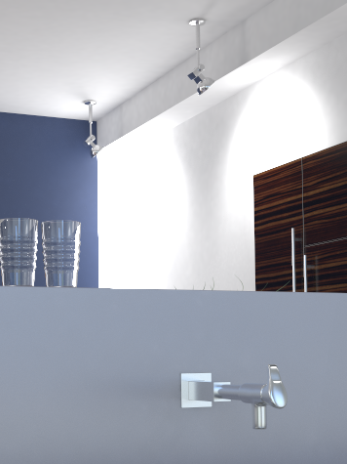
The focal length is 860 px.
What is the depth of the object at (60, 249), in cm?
154.6
